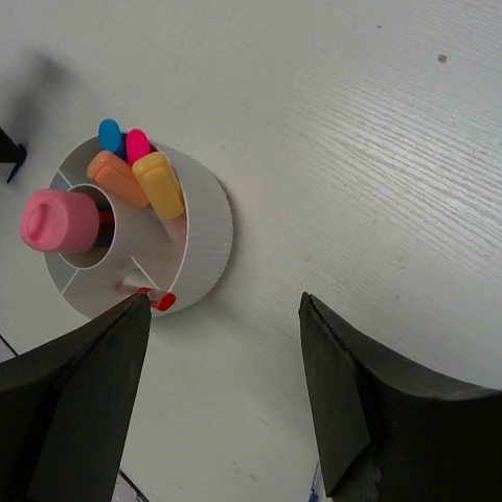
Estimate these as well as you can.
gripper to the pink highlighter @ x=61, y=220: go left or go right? left
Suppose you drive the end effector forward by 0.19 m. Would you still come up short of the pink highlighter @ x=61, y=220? no
